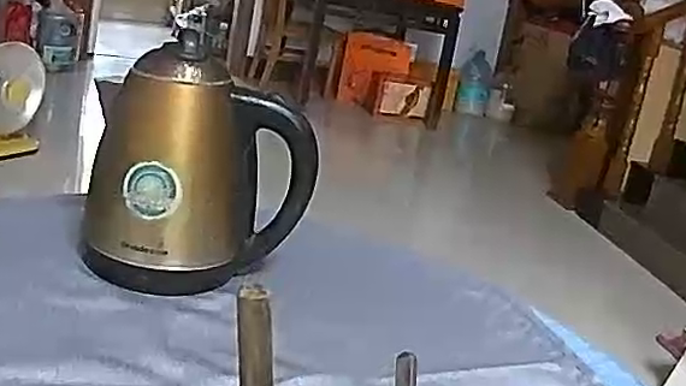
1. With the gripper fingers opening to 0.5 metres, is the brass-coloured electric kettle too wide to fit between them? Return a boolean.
False
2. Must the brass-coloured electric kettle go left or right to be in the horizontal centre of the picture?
Right.
